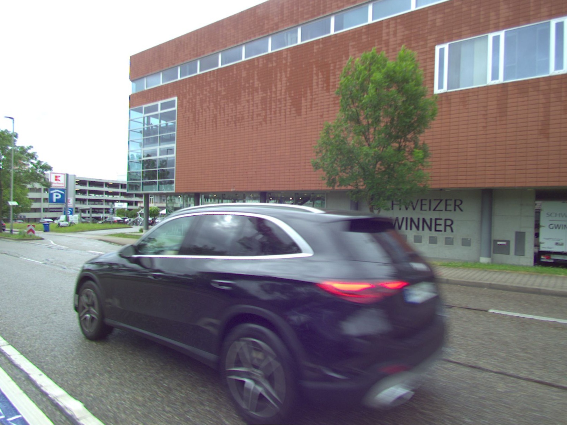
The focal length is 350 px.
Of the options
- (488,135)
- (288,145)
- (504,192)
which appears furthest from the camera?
(288,145)

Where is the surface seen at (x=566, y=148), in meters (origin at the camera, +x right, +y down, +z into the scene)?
(12.78, -2.83, 16.67)

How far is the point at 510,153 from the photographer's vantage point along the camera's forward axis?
58.4ft

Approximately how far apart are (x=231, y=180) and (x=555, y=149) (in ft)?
64.5

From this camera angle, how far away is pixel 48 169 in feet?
116

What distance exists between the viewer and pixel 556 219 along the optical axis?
18.6 metres

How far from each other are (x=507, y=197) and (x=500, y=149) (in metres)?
3.07

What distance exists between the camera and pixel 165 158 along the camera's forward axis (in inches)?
1257

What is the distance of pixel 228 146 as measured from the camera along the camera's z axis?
27832 millimetres

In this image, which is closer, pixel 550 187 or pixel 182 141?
pixel 550 187

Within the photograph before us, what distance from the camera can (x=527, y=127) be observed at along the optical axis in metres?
17.5

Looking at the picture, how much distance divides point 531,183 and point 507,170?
3.85 ft

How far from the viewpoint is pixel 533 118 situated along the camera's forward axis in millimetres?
17389

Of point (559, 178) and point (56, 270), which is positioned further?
point (559, 178)

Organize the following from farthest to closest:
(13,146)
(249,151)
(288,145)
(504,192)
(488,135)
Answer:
(13,146) → (249,151) → (288,145) → (504,192) → (488,135)

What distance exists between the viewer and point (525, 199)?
19189mm

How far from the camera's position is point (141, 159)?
3392 cm

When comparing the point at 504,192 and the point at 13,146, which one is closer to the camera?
the point at 504,192

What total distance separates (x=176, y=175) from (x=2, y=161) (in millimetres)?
17479

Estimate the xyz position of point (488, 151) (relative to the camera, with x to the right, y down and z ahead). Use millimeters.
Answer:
(10256, -2973, 18317)

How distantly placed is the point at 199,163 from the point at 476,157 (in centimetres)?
2031

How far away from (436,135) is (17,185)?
3579cm

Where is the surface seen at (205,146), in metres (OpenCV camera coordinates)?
(-6.57, -5.35, 29.20)
